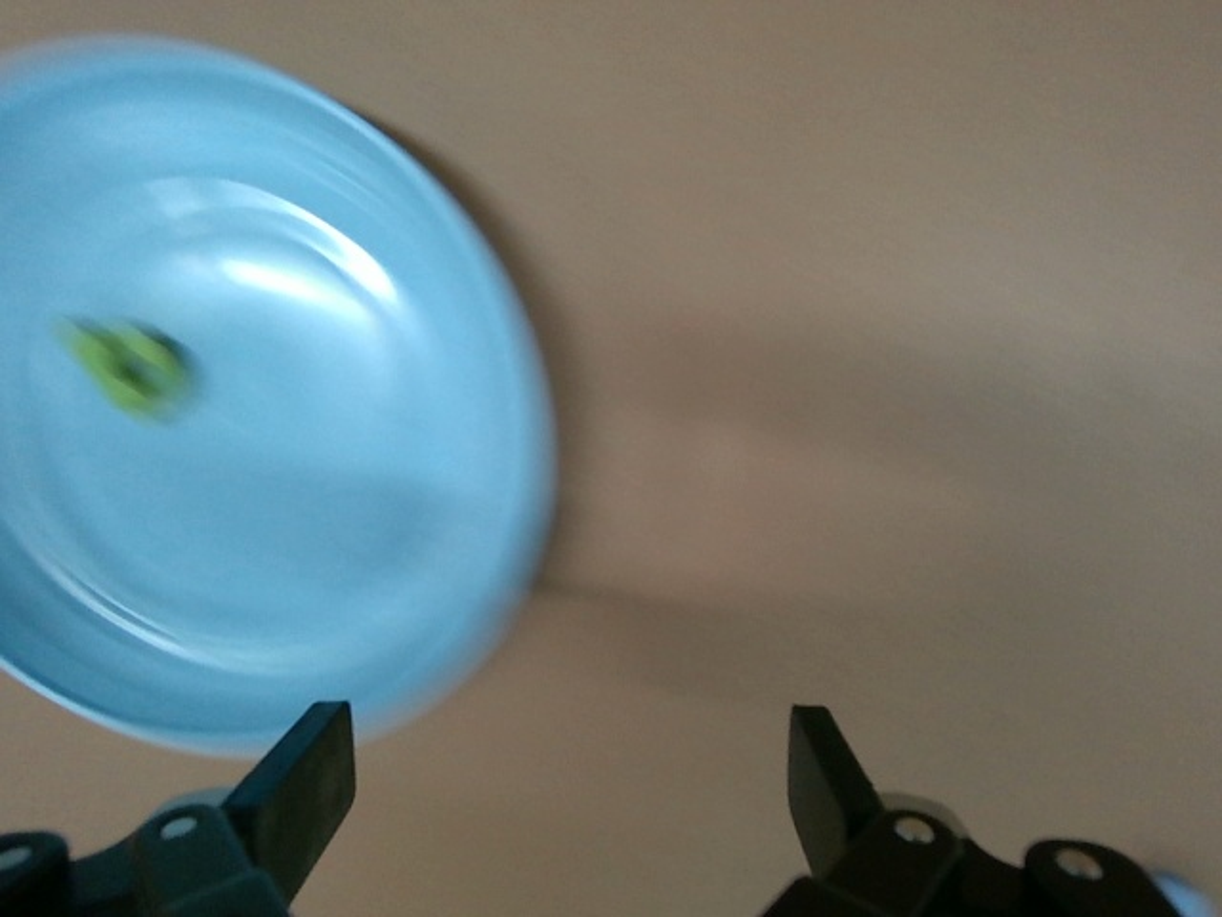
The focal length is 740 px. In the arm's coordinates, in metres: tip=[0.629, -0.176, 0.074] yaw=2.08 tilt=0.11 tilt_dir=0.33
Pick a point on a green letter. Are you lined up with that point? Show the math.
Green letter: pixel (128, 365)
Spot straight below the gripper: (590, 611)
Error right in the image: about -0.134 m
Error up in the image: about 0.083 m
Image right, in the arm's axes = (cos(yaw), sin(yaw)) = (cos(2.08), sin(2.08)) = (-0.487, 0.873)
Image up, in the arm's axes = (-sin(yaw), cos(yaw)) = (-0.873, -0.487)
Move = error right * image right + error up * image up = -0.134 * (-0.487, 0.873) + 0.083 * (-0.873, -0.487) = (-0.007, -0.157) m
Target = tip + move = (0.629, -0.176) + (-0.007, -0.157) = (0.622, -0.333) m
Length of the move = sqrt((-0.007)^2 + (-0.157)^2) = 0.157 m
Lined up (within 0.02 m)? 0.157 >= 0.02, so no
